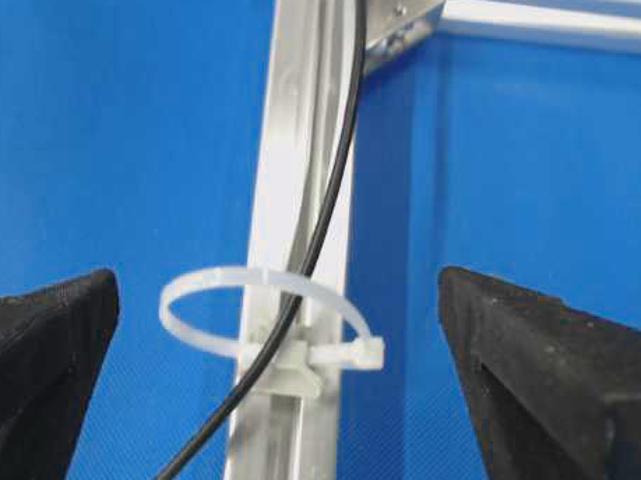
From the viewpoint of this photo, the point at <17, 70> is 309 millimetres away.
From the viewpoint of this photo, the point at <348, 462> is 260 millimetres away.
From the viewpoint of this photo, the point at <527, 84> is 327 millimetres away.
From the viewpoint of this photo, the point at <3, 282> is 274 millimetres away.
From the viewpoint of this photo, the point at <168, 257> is 283 millimetres away.
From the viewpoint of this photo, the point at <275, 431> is 240 millimetres away.
